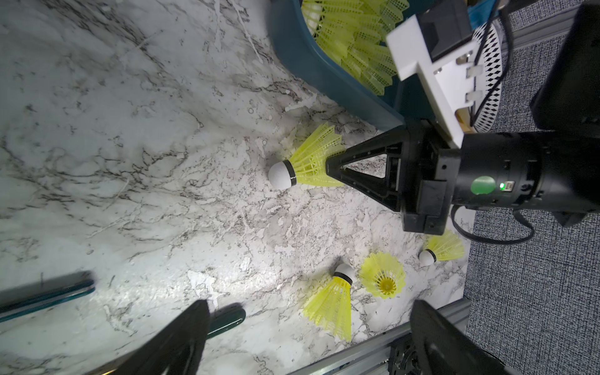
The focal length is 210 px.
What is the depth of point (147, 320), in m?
0.172
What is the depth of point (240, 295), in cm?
21.5
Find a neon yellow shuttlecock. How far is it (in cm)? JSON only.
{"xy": [382, 274], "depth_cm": 32.1}
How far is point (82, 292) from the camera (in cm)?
14.2
